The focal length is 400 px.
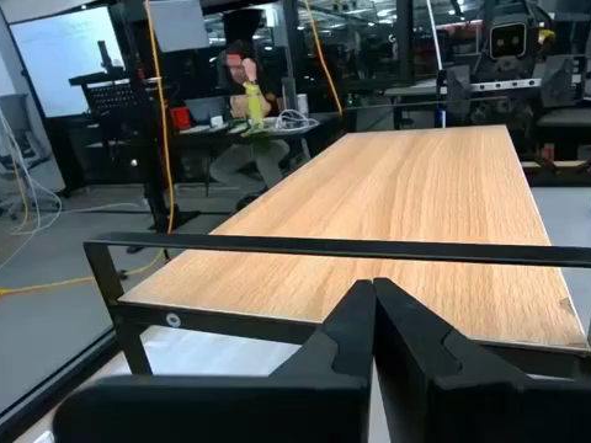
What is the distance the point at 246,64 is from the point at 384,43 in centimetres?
118.5

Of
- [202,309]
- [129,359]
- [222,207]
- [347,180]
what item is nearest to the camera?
[202,309]

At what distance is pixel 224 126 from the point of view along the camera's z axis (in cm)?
247.9

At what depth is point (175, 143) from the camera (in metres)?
2.51

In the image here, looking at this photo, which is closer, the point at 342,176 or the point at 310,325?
the point at 310,325

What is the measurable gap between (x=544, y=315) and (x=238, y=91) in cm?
287.6

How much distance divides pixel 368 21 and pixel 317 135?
1.40m

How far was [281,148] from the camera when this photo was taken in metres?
3.05

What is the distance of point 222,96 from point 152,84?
47.2cm

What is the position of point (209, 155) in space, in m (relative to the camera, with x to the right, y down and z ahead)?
(-0.711, -0.554, 3.437)

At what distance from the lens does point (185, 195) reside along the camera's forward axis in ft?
13.29

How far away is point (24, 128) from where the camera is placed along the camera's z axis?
142.80 inches

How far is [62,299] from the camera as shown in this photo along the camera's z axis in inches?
93.62

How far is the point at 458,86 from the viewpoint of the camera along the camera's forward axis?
0.52 metres

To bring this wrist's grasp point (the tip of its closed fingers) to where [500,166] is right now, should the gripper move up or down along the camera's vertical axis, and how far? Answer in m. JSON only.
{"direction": "up", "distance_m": 0.063}

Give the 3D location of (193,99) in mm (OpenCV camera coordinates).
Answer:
(-697, -850, 2838)

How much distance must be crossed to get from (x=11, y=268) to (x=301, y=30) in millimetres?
2682

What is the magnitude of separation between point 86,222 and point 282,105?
6.967 ft

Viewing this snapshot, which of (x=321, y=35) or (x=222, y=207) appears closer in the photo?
(x=321, y=35)

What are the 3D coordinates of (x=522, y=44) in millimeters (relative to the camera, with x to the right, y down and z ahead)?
(291, -227, 484)

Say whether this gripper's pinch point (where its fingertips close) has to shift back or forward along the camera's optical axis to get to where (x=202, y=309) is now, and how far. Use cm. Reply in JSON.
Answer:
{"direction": "forward", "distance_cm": 6.7}

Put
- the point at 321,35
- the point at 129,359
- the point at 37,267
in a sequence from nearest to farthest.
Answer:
the point at 129,359, the point at 37,267, the point at 321,35

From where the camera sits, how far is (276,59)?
3101 millimetres

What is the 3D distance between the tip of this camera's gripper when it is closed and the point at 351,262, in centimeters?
8.1

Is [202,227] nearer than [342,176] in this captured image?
No

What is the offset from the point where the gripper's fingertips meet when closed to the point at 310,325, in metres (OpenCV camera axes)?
(-0.014, 0.020, 0.046)

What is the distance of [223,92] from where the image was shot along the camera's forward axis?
304.5 centimetres
